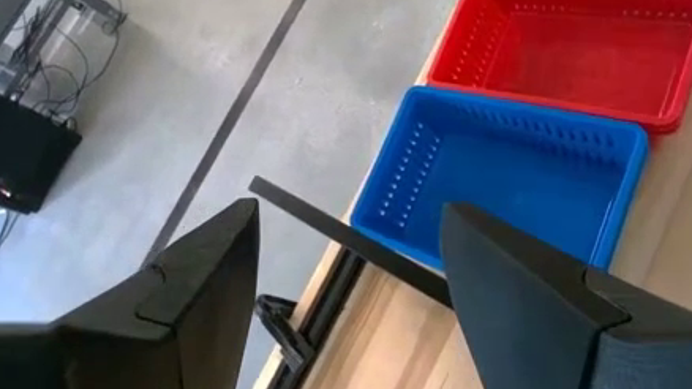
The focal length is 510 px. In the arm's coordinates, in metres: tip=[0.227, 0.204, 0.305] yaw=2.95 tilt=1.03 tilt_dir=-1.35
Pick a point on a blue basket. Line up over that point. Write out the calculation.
Blue basket: at (509, 169)
Where the gripper would land: (604, 379)
Error right in the image ~ -0.016 m
Error up in the image ~ 0.132 m
Image right, in the arm's axes = (cos(yaw), sin(yaw)) = (cos(2.95), sin(2.95)) = (-0.982, 0.190)
Image up, in the arm's axes = (-sin(yaw), cos(yaw)) = (-0.190, -0.982)
Move = error right * image right + error up * image up = -0.016 * (-0.982, 0.190) + 0.132 * (-0.190, -0.982) = (-0.009, -0.133) m
Goal = tip + move = (0.227, 0.204) + (-0.009, -0.133) = (0.218, 0.071) m
Distance to move = sqrt((-0.009)**2 + (-0.133)**2) = 0.133 m
Lined up before moving (within 0.02 m)? 0.133 >= 0.02, so no
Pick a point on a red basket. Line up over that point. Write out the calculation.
Red basket: at (577, 27)
Where the gripper would land: (604, 379)
Error right in the image ~ 0.055 m (measured parallel to the ground, though from here the point appears left of the landing spot)
Error up in the image ~ 0.236 m
Image right, in the arm's axes = (cos(yaw), sin(yaw)) = (cos(2.95), sin(2.95)) = (-0.982, 0.190)
Image up, in the arm's axes = (-sin(yaw), cos(yaw)) = (-0.190, -0.982)
Move = error right * image right + error up * image up = 0.055 * (-0.982, 0.190) + 0.236 * (-0.190, -0.982) = (-0.099, -0.221) m
Goal = tip + move = (0.227, 0.204) + (-0.099, -0.221) = (0.128, -0.017) m
Distance to move = sqrt((-0.099)**2 + (-0.221)**2) = 0.242 m
Lined up before moving (within 0.02 m)? 0.242 >= 0.02, so no
